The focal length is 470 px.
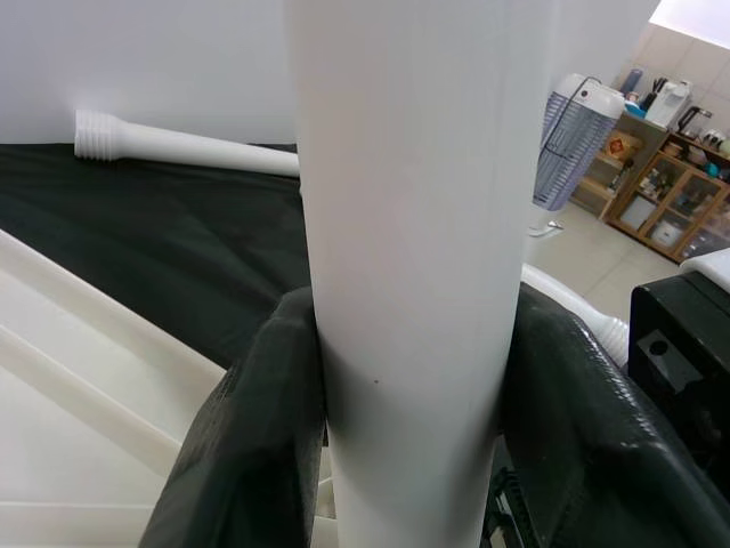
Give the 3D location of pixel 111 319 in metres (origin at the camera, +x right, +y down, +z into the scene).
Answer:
(-0.178, 0.031, 0.320)

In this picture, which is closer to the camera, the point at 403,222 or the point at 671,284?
the point at 403,222

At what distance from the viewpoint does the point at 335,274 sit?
68 mm

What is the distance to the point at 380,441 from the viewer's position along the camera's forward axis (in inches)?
3.01

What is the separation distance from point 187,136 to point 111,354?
0.351 m

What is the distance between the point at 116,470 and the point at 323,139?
24.4 centimetres

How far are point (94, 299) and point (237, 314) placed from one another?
0.108m

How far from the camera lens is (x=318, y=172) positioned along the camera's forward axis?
0.065 meters

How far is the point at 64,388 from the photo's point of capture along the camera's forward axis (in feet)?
0.878

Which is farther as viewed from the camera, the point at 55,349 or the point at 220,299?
the point at 220,299

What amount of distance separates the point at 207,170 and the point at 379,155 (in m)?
0.596

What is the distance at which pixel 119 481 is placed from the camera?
233 millimetres

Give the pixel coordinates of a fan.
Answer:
(570, 137)

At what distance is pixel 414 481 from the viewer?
79mm

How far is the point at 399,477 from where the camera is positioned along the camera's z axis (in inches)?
3.11

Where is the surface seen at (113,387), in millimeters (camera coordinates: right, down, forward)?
(-155, 69, 282)

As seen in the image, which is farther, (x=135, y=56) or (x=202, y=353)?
(x=135, y=56)

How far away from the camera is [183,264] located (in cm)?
42.9
